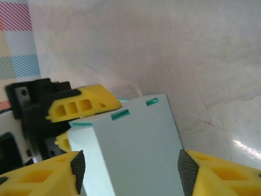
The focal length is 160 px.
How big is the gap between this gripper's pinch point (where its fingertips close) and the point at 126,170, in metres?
0.037

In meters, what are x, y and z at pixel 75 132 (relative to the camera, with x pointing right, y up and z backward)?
(-0.043, -0.028, -0.128)

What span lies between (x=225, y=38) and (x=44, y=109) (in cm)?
16.4

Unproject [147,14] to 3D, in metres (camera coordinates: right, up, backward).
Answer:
(0.020, 0.093, -0.176)

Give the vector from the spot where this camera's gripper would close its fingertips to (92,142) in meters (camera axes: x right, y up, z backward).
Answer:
(-0.028, 0.003, -0.024)

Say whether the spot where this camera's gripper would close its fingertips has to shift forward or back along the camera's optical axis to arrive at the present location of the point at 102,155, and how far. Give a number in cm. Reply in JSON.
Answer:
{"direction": "forward", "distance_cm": 2.0}

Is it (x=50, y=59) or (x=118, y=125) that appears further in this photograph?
(x=50, y=59)

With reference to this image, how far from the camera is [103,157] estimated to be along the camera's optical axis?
0.370 ft

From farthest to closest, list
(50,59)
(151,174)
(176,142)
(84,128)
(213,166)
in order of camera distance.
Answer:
(50,59) → (176,142) → (151,174) → (84,128) → (213,166)

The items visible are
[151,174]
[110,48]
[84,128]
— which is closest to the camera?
[84,128]

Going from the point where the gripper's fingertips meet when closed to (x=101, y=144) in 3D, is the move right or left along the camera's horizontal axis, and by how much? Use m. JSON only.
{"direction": "left", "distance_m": 0.021}

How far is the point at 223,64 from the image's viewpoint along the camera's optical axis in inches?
5.16

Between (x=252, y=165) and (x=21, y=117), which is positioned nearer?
(x=252, y=165)

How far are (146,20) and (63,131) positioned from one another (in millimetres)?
152

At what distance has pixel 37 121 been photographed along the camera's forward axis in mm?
146

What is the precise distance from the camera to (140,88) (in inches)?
8.45

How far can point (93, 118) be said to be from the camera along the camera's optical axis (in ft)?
0.398

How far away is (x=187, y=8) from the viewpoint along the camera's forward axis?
141 mm

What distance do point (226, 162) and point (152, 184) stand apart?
0.279ft

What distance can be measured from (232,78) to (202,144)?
0.073m

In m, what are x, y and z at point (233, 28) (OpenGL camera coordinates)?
(0.079, 0.053, -0.120)

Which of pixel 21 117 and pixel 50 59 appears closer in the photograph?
pixel 21 117

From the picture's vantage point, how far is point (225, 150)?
14.8cm

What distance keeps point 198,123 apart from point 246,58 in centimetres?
7.2

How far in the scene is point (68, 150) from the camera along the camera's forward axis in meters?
0.146

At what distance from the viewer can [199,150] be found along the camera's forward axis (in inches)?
6.66

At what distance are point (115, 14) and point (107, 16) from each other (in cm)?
1.7
